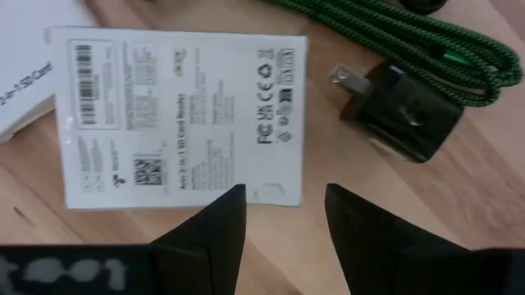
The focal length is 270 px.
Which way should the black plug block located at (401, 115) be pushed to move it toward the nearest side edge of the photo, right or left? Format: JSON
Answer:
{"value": "right"}
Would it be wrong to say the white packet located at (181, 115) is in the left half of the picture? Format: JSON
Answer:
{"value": "no"}
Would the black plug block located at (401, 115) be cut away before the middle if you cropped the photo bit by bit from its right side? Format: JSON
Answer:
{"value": "yes"}
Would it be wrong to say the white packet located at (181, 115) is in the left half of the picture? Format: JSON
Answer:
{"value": "no"}
